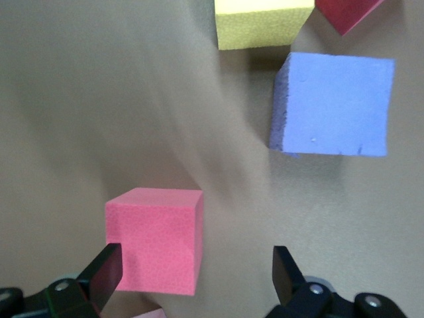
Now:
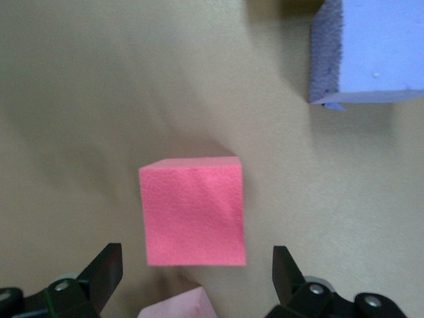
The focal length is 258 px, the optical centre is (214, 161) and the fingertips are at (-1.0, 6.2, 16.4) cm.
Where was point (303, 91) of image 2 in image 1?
[265, 137]
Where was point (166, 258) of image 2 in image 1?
[123, 284]
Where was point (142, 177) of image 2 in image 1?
[107, 211]
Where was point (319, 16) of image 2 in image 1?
[278, 77]
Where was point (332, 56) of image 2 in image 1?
[281, 117]
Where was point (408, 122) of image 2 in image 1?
[355, 172]
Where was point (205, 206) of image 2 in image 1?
[161, 240]
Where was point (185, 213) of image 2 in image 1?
[143, 245]
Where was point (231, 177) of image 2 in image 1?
[186, 217]
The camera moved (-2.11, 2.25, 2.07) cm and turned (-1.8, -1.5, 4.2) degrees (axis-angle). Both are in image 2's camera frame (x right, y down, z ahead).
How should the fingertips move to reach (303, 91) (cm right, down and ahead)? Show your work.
In image 1: (265, 137)
Lens distortion: small
With the camera's turn undone = (265, 137) rotated by (1.8, 1.5, -4.2) degrees = (270, 125)
Disparity in y = 125 - 91 = 34 px
Pixels from centre = 125 - 161 = -36 px
Depth = (focal length * move down - pixels from centre * move ahead) / disparity = (258 * 2.25 - (-36) * 2.07) / 34 = (580.5 - (-74.52)) / 34 = 655.02 / 34 = 19.3 cm
Right of the camera = (x - centre x) * depth / focal length = (303 - 214) * 19.3 / 258 = 6.7 cm
Down from the camera = (y - centre y) * depth / focal length = (91 - 161) * 19.3 / 258 = -5.2 cm
Offset = (right, down, depth) - fingertips = (6.7, -5.2, 19.3) - (-1.0, 6.2, 16.4) = (7.7, -11.4, 2.9) cm
If I closed now, would that point be between the fingertips? no
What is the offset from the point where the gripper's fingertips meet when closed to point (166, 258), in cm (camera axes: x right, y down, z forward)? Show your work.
In image 1: (123, 284)
Lens distortion: small
With the camera's turn undone = (123, 284) rotated by (1.8, 1.5, -4.2) degrees = (140, 279)
Disparity in x = 140 - 166 = -26 px
Pixels from centre = 140 - 214 = -74 px
Depth = (focal length * move right - pixels from centre * move ahead) / disparity = (258 * (-2.11) - (-74) * 2.07) / (-26) = (-544.38 - (-153.18)) / (-26) = -391.2 / (-26) = 15.0 cm
Right of the camera = (x - centre x) * depth / focal length = (166 - 214) * 15.0 / 258 = -2.8 cm
Down from the camera = (y - centre y) * depth / focal length = (258 - 161) * 15.0 / 258 = 5.6 cm
Offset = (right, down, depth) - fingertips = (-2.8, 5.6, 15.0) - (-1.0, 6.2, 16.4) = (-1.8, -0.6, -1.4) cm
If I closed now, would that point be between the fingertips? yes
